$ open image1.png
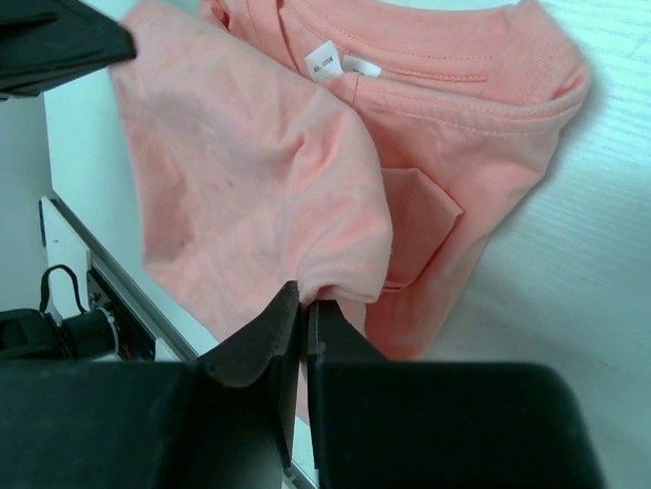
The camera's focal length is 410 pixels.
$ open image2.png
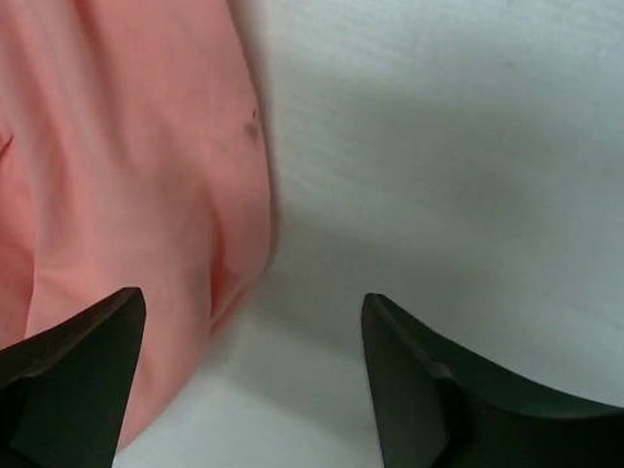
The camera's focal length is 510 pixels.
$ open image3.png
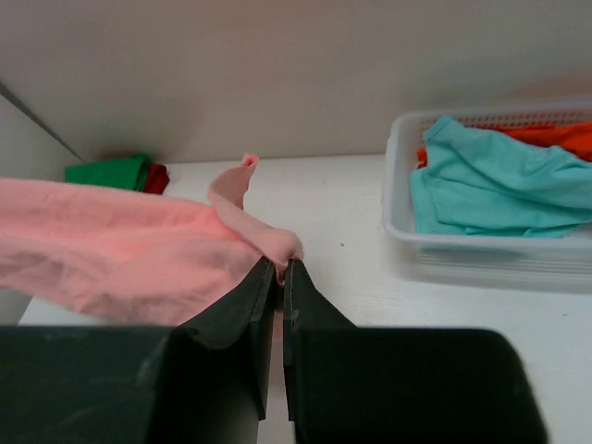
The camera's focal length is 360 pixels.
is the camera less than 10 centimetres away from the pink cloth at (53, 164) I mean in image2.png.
No.
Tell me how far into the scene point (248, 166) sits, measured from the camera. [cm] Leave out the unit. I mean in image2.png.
18
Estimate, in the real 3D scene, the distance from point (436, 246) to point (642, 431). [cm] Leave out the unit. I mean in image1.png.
11
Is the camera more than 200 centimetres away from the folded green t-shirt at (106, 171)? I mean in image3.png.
No.
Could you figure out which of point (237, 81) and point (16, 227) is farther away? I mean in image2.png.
point (16, 227)
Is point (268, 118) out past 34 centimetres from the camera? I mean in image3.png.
Yes.
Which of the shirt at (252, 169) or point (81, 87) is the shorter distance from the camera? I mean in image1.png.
shirt at (252, 169)
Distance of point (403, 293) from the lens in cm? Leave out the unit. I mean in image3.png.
60
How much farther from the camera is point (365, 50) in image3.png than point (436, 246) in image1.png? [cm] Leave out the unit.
37
